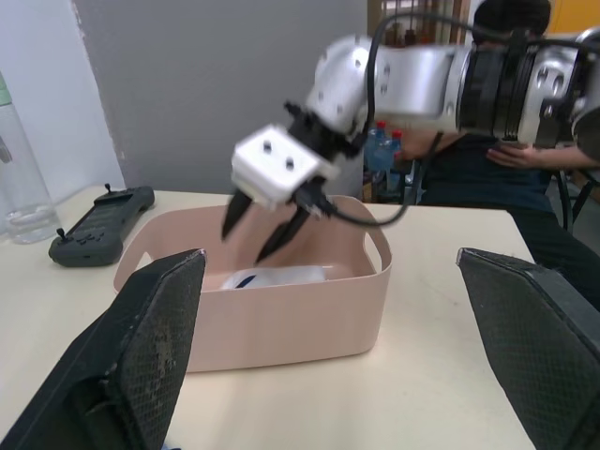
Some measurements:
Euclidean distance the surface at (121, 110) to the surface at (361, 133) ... 26.0 inches
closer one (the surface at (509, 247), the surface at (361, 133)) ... the surface at (361, 133)
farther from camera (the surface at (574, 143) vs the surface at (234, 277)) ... the surface at (234, 277)
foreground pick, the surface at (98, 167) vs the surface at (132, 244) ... the surface at (132, 244)
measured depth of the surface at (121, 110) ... 30.5 inches
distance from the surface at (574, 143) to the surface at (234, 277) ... 13.6 inches
